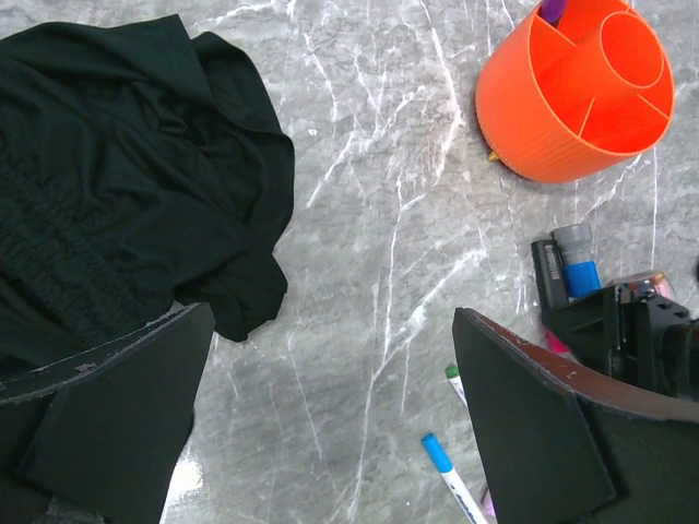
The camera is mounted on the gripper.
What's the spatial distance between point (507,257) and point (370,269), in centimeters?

13.7 cm

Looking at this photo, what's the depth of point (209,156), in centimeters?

32.0 cm

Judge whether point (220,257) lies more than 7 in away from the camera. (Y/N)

Y

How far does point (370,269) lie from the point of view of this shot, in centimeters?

35.9 cm

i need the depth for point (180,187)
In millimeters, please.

274 mm

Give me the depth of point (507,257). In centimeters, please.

39.9 cm

